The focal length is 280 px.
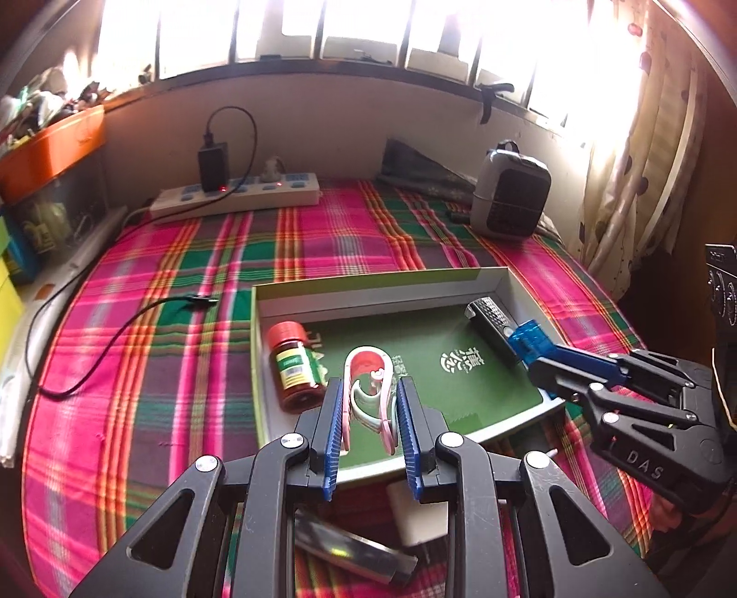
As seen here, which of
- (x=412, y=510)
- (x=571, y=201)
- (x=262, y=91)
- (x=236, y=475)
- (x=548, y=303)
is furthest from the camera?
(x=571, y=201)

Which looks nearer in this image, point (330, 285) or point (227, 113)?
point (330, 285)

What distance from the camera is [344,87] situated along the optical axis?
348 millimetres

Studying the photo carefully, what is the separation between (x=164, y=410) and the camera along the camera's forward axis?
0.509 ft

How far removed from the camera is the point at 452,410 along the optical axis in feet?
0.616

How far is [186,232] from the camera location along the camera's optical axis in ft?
1.001

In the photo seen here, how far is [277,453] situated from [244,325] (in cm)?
16.6

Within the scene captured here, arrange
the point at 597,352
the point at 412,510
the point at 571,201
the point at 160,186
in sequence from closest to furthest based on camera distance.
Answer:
the point at 412,510, the point at 597,352, the point at 160,186, the point at 571,201

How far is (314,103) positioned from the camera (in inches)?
14.12

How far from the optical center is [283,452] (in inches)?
2.80

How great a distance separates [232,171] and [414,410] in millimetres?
481

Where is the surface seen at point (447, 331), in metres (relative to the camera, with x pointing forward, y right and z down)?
(0.240, 0.070, 0.016)

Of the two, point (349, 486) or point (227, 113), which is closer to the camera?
point (349, 486)

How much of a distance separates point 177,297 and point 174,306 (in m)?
0.011

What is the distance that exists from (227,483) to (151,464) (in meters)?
0.134

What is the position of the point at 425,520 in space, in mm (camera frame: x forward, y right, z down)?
(120, 31, 111)

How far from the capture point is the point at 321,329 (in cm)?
22.3

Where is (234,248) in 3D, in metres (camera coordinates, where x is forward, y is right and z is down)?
(0.287, -0.149, -0.072)

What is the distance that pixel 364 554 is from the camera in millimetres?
110

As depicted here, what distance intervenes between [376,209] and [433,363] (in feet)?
0.862

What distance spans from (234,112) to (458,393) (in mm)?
492

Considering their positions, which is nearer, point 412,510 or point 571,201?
point 412,510

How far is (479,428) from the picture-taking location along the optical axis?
0.589 ft
